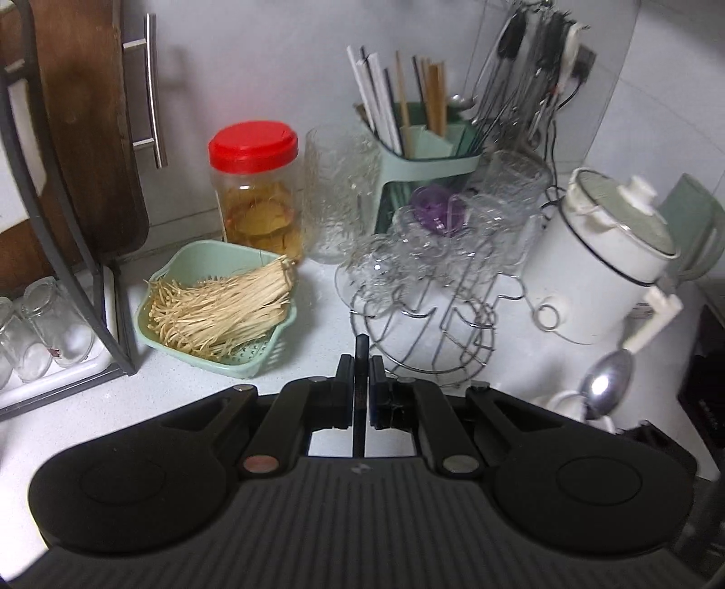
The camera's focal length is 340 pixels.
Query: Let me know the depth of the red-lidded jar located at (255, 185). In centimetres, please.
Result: Estimated at 30.2 centimetres.
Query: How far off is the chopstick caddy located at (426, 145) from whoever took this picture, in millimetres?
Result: It's roughly 396 millimetres from the lens.
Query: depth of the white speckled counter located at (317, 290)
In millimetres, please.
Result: The camera is 396 millimetres from the white speckled counter located at (317, 290).
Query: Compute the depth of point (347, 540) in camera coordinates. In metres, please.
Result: About 0.041 metres from the camera.
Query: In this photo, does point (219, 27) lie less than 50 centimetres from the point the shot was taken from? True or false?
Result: True
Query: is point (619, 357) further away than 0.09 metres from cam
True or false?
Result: True
